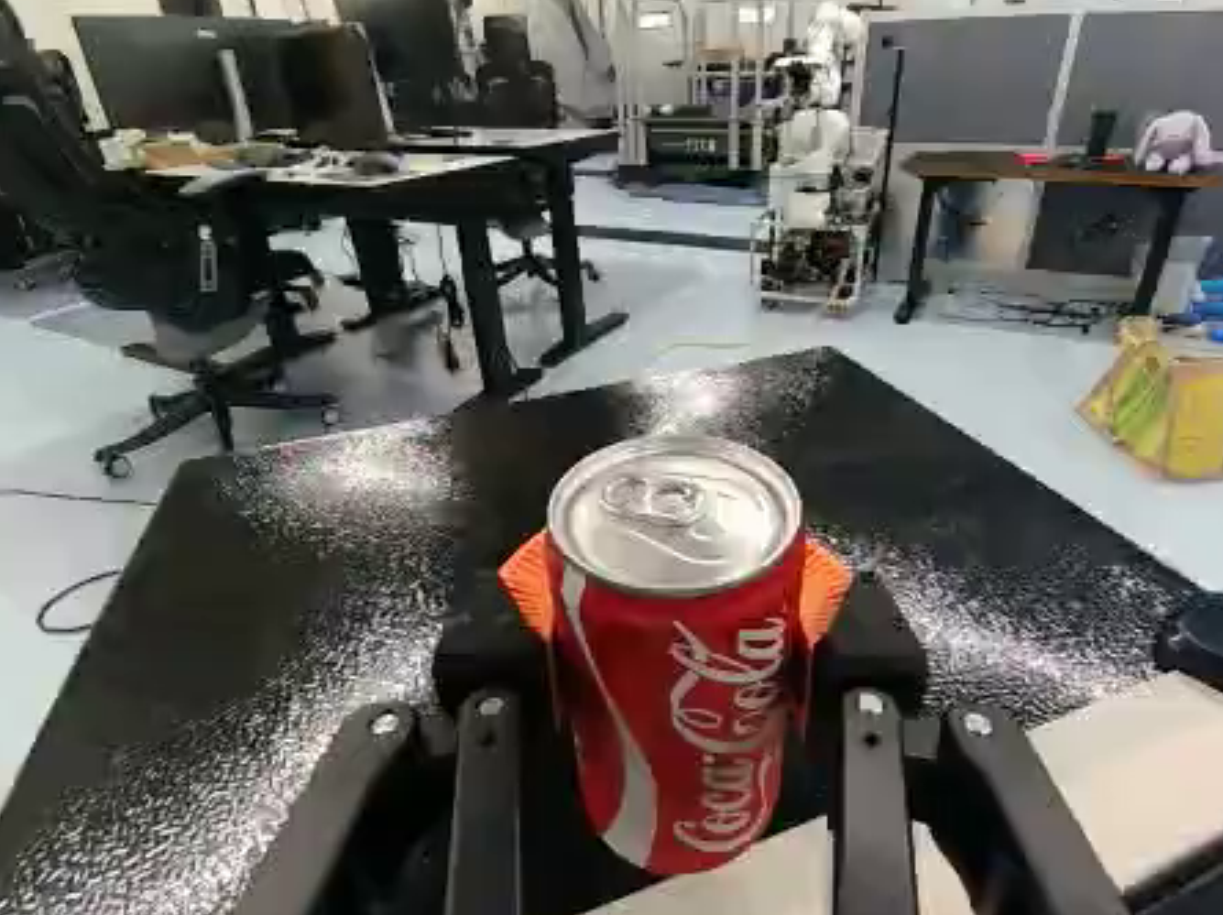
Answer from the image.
[INFO] the red drink can width across: 48 millimeters
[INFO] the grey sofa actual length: not in frame
